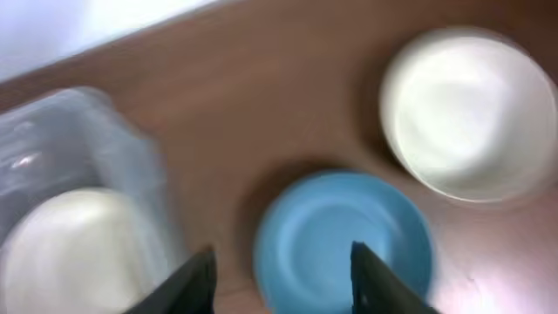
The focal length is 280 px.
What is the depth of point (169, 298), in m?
0.06
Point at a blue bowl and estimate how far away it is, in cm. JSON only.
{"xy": [340, 208], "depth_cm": 36.3}
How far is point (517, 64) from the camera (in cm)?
33.7
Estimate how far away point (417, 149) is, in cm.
37.2
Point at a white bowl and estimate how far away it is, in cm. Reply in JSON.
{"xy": [467, 95], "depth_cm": 37.7}
